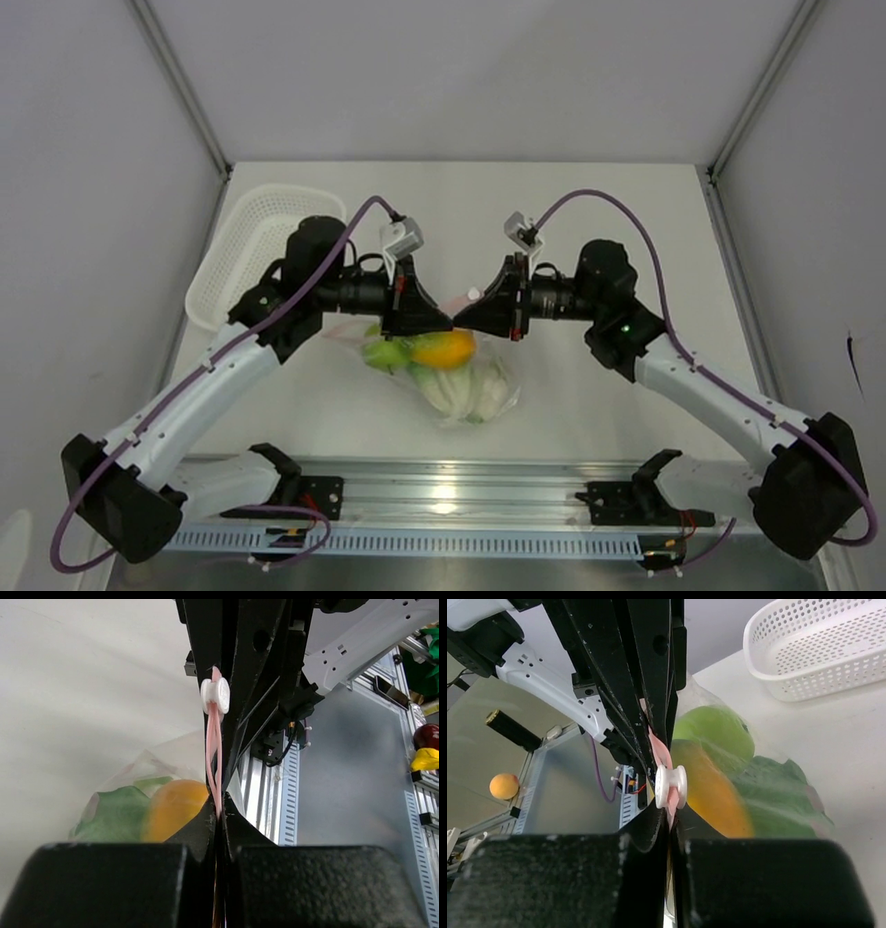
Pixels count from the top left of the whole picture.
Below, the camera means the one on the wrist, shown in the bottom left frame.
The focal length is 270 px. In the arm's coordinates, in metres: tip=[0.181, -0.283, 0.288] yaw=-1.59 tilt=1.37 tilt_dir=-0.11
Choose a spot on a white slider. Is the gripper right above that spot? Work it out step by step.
White slider: at (214, 695)
Going straight down, the gripper lands at: (145, 859)
Offset right in the image: about -0.019 m, after correcting for the viewing angle (in raw pixels, the point is right of the landing spot)
Offset up in the image: about 0.035 m
Image right, in the arm's axes = (cos(yaw), sin(yaw)) = (cos(-1.59), sin(-1.59)) = (-0.019, -1.000)
Image up, in the arm's axes = (-sin(yaw), cos(yaw)) = (1.000, -0.019)
Move = offset right * image right + offset up * image up = -0.019 * (-0.019, -1.000) + 0.035 * (1.000, -0.019) = (0.035, 0.018) m
Goal = tip + move = (0.181, -0.283) + (0.035, 0.018) = (0.216, -0.265) m
Length of the move = sqrt(0.035^2 + 0.018^2) = 0.039 m
Lined up (within 0.02 m)? 0.039 >= 0.02, so no
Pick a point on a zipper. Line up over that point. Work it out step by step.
Zipper: at (213, 756)
Going straight down, the gripper lands at: (145, 859)
Offset right in the image: about -0.010 m, after correcting for the viewing angle (in raw pixels, the point is right of the landing spot)
Offset up in the image: about 0.015 m
Image right, in the arm's axes = (cos(yaw), sin(yaw)) = (cos(-1.59), sin(-1.59)) = (-0.019, -1.000)
Image up, in the arm's axes = (-sin(yaw), cos(yaw)) = (1.000, -0.019)
Move = offset right * image right + offset up * image up = -0.010 * (-0.019, -1.000) + 0.015 * (1.000, -0.019) = (0.015, 0.010) m
Goal = tip + move = (0.181, -0.283) + (0.015, 0.010) = (0.196, -0.273) m
Length of the move = sqrt(0.015^2 + 0.010^2) = 0.018 m
Lined up already (within 0.02 m)? 0.018 < 0.02, so yes
